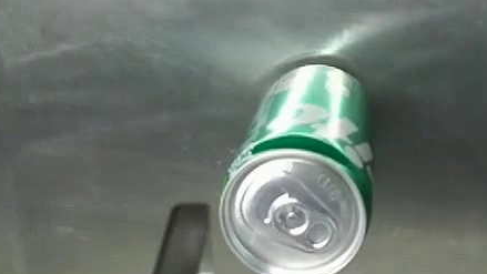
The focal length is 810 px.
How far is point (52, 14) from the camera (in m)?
0.38
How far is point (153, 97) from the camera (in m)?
0.39
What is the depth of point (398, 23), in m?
0.36
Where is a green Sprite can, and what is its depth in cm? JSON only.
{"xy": [296, 195], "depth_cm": 28.9}
